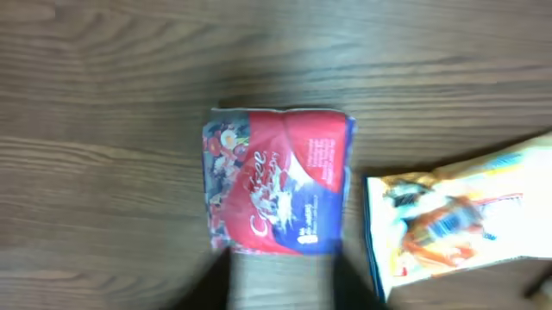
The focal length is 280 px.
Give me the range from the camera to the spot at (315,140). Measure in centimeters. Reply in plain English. The spot at (315,140) sits 22.0 centimeters from the camera.
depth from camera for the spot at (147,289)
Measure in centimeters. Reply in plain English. Measured from the camera, the spot at (147,289) is 33.7 centimeters away.
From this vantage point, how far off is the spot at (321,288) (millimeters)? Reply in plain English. The spot at (321,288) has a depth from the camera of 64 millimeters.
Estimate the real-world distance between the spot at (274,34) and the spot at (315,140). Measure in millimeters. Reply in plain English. The Euclidean distance from the spot at (274,34) to the spot at (315,140) measures 105 millimeters.
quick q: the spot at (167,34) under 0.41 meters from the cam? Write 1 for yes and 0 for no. 1
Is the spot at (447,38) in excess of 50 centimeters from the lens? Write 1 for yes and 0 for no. 0
